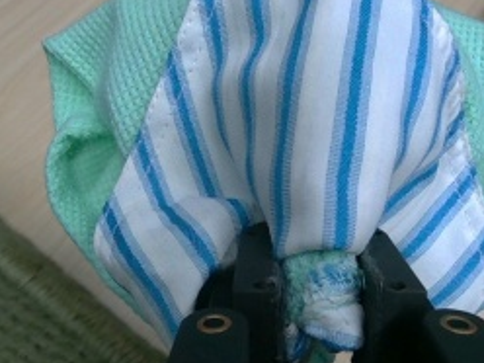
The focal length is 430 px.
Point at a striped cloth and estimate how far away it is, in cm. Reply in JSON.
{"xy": [299, 137], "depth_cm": 8.1}
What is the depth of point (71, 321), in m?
0.16
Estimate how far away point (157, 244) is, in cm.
9.4
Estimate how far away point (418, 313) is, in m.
0.08
